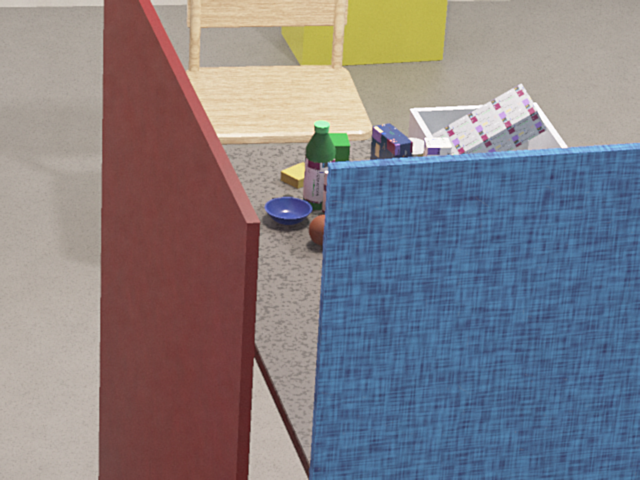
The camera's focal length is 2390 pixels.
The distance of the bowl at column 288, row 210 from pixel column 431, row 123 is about 0.38 meters.
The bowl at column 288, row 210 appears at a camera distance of 4.55 meters.
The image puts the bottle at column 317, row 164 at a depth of 4.53 meters.
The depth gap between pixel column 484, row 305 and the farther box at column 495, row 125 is 0.86 meters.
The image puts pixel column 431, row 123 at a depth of 4.73 meters.
